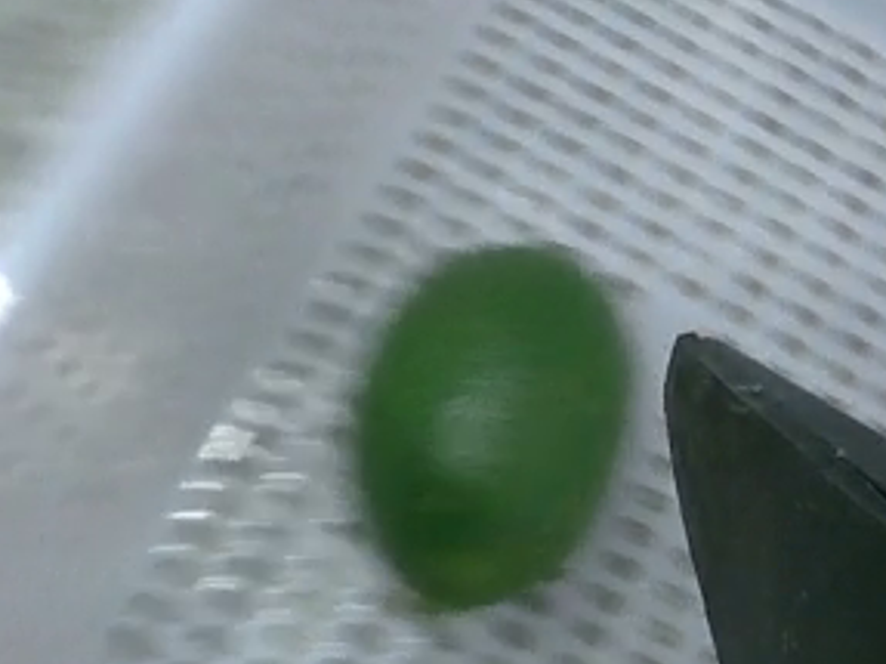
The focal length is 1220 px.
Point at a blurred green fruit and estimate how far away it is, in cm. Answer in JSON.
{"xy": [489, 424], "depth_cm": 26.4}
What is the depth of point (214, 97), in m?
0.248
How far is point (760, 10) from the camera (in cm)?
36.8
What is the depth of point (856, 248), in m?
0.347
